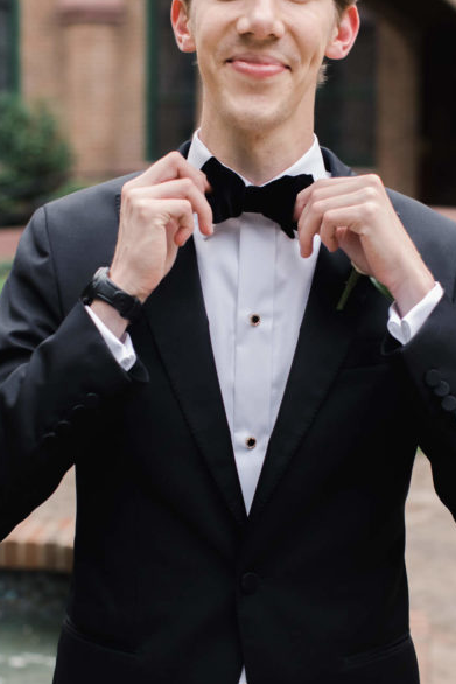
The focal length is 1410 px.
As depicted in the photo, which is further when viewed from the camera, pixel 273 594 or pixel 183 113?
pixel 183 113

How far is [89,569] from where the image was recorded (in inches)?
76.3

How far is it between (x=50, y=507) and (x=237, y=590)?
17.3 ft

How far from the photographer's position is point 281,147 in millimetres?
1927

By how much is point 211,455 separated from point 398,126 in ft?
54.6

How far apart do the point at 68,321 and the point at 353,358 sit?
393mm

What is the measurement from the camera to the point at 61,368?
179 centimetres

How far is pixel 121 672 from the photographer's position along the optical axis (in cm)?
189

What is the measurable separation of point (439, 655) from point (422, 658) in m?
1.30

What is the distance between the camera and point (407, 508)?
23.7 ft

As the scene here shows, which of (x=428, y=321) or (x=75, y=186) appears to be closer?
(x=428, y=321)

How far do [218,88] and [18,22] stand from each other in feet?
70.1

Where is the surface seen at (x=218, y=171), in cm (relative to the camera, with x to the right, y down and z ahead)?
(-1, -23, 191)

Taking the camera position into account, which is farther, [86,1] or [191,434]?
[86,1]

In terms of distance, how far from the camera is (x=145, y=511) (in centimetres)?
189

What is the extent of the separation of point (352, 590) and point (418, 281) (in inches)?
16.9

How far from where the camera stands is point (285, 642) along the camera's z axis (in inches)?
73.6

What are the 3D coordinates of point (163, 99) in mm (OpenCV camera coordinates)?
(-1023, -3859, 22519)

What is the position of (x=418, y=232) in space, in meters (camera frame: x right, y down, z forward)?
(0.27, -0.16, 2.03)

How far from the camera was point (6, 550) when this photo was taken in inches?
212

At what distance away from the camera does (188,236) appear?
6.10 ft
